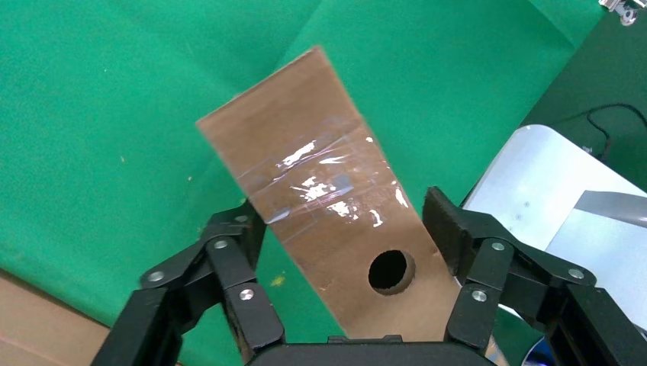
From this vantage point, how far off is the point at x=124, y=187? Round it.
It's roughly 14 inches from the lens.
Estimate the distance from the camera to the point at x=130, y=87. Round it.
Close to 13 inches.
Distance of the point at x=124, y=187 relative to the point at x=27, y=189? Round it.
Estimated: 4 inches.
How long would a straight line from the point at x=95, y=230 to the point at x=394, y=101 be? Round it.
Looks like 14 inches.
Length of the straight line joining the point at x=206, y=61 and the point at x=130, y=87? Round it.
Looks like 3 inches.
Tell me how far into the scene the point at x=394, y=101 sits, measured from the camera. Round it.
It's about 15 inches away.
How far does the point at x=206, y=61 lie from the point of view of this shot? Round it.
That's 13 inches.
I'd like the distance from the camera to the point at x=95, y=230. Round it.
It's 14 inches away.
